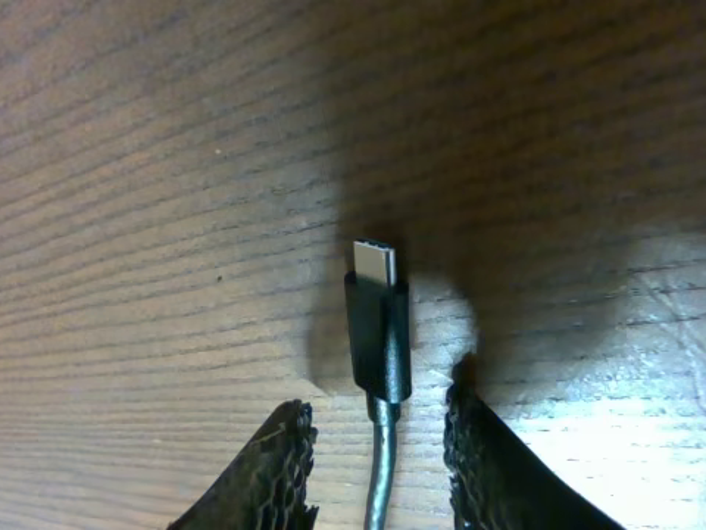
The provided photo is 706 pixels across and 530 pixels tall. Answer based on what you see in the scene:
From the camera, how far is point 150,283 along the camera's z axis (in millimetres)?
107

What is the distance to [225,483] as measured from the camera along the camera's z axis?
6.6cm

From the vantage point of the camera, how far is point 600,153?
0.064 metres

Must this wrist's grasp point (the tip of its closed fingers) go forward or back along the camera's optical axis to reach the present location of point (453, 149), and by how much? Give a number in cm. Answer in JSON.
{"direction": "back", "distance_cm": 2.4}

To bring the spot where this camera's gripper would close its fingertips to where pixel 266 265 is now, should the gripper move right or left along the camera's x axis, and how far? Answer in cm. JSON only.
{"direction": "left", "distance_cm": 1.9}

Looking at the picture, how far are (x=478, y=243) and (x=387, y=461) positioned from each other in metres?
0.054

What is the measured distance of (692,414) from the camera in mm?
81

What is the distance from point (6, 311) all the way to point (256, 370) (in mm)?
76

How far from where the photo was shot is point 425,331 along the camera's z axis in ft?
0.294

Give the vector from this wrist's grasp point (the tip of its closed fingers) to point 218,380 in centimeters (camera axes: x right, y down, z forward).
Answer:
(-3.5, -0.6, 2.2)

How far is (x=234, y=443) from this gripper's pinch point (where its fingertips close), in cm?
5.0

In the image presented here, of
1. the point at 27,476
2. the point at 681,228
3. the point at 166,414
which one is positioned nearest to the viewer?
the point at 681,228

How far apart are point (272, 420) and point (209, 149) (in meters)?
0.049

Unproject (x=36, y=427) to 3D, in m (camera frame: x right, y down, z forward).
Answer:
(-0.107, 0.055, 0.162)

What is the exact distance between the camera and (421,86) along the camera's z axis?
6.7 cm

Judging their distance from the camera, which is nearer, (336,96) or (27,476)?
(336,96)

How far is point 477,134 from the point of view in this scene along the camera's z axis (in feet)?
0.224

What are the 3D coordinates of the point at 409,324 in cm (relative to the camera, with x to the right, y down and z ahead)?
(1.1, 1.1, 9.0)

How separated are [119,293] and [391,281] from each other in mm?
69

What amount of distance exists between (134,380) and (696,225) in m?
0.129

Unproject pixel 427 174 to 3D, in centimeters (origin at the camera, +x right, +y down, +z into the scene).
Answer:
(1.2, -1.4, 7.4)

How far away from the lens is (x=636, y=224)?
6.8cm

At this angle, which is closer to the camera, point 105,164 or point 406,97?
point 406,97

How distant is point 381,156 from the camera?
75mm

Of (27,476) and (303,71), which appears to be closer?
(303,71)

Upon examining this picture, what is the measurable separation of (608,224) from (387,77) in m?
0.039

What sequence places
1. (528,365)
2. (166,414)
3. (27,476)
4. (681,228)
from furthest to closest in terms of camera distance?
1. (27,476)
2. (166,414)
3. (528,365)
4. (681,228)
